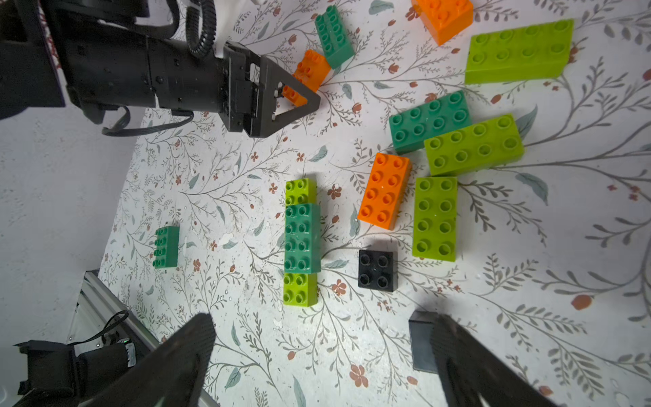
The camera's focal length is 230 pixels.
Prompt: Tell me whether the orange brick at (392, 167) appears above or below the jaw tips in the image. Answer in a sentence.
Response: In the image, the orange brick at (392, 167) is above the jaw tips.

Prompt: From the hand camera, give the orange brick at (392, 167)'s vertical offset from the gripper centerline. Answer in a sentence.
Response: In the gripper's own frame, the orange brick at (392, 167)'s up/down displacement from the approach line is 1.8 cm up.

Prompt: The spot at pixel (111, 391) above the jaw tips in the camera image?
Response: No.

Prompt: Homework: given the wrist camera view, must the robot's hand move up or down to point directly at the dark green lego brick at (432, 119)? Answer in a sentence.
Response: In the gripper's camera frame, the direction toward the dark green lego brick at (432, 119) is up.

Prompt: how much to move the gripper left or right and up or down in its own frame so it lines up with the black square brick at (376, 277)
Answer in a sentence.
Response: To center the black square brick at (376, 277) on the tool axis, the gripper moves 4.6 cm to the right and 6.0 cm down.

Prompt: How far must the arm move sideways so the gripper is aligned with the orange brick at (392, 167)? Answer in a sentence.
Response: The side offset from the fingertips to the orange brick at (392, 167) works out to 6.3 cm to the right.

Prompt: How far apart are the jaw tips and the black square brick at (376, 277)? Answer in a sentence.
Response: Measured from the fingertips, the black square brick at (376, 277) is 11.8 cm away.

